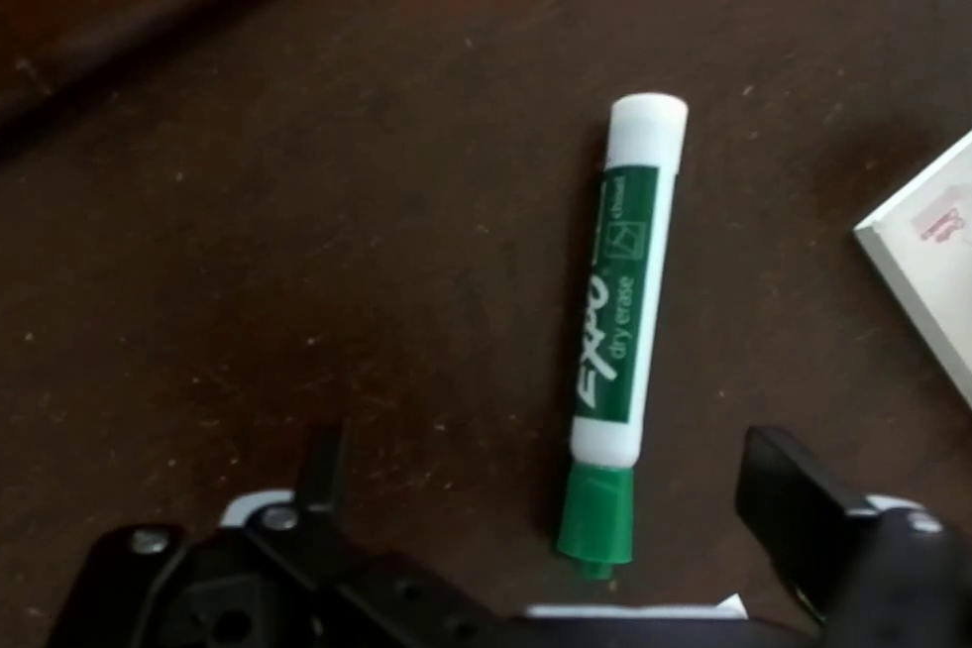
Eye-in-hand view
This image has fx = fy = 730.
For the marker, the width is 1.7 cm.
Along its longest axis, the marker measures 12.1 cm.
